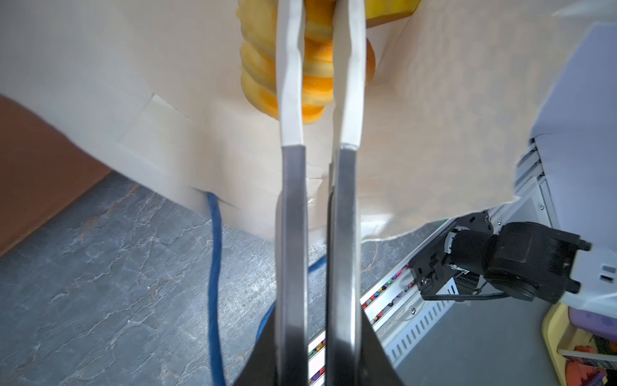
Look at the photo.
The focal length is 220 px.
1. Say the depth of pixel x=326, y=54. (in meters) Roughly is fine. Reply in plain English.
0.11 m from the camera.
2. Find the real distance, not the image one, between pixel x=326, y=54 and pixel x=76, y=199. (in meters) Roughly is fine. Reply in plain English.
Estimated: 0.26 m.
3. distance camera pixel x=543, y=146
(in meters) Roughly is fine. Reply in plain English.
The camera is 0.48 m from pixel x=543, y=146.
